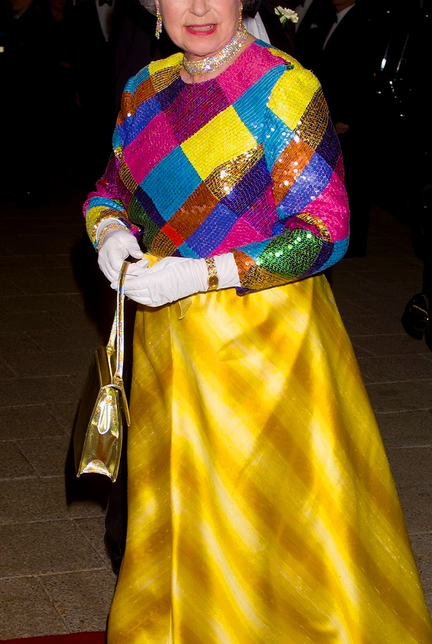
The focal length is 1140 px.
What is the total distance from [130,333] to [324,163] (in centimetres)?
98

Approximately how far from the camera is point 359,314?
6.71 m

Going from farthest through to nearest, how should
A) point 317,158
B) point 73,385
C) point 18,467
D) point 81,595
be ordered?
point 73,385 > point 18,467 > point 81,595 > point 317,158

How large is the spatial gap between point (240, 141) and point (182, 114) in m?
0.18

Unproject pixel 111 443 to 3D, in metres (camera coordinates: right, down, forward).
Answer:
(-0.23, 0.26, 2.47)

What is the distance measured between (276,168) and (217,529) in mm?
799

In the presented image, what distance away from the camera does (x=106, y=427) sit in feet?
8.12

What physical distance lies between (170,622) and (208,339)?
64 cm

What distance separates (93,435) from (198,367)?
0.27m

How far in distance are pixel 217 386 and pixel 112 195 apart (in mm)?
626

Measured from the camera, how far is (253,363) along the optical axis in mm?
2480

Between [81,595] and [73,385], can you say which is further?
[73,385]

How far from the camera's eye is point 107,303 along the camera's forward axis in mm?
6874

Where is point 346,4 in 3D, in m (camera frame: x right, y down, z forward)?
(0.94, -2.28, 8.16)

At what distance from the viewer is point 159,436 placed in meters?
2.56

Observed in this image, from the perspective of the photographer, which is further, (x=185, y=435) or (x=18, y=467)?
(x=18, y=467)

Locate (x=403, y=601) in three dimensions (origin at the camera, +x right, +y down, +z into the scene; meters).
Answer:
(0.43, 0.64, 2.60)

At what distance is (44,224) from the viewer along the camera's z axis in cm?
943

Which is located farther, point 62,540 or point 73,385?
point 73,385

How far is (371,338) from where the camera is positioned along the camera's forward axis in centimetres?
620

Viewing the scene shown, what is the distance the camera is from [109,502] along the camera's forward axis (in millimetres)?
3368

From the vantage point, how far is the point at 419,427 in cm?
484

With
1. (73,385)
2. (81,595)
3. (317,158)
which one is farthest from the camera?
(73,385)
